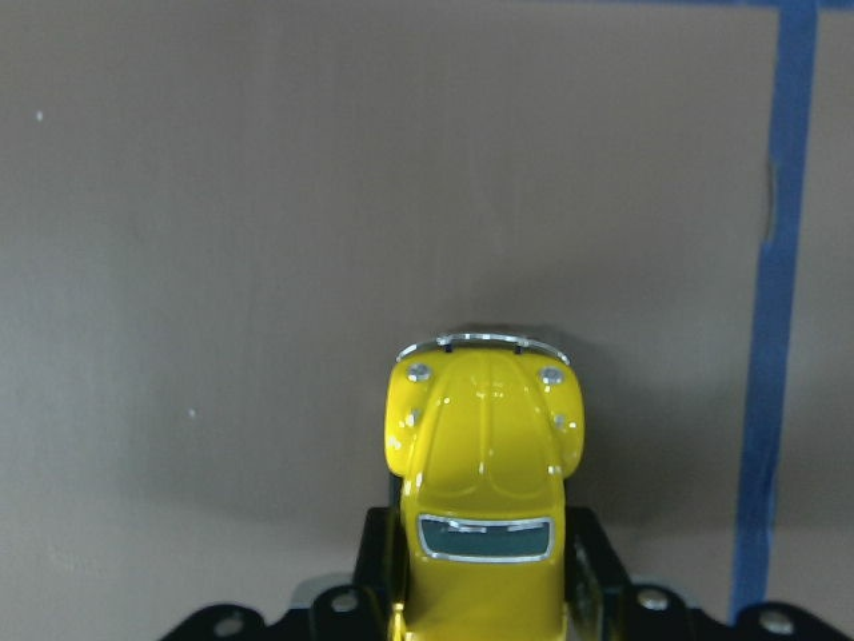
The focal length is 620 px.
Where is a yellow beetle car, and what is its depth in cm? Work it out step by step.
Pixel: (485, 410)
Endpoints: (400, 486), (563, 486)
Apparent span = 563 - 400 = 163 px
Actual span ≈ 3.7 cm
Depth = focal length * actual span / apparent span = 620 * 3.7 / 163 = 14.1 cm
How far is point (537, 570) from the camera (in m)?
0.132
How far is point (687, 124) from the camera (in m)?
0.160
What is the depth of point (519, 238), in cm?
16.3
